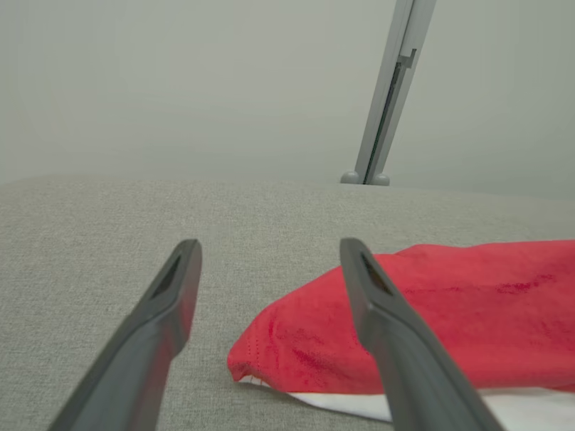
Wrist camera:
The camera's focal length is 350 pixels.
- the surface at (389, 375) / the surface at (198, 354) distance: 17.6 centimetres.
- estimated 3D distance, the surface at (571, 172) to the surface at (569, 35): 32.9 centimetres.
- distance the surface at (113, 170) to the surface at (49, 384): 65.2 centimetres.
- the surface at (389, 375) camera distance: 7.0 centimetres.
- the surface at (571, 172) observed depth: 84.3 centimetres.
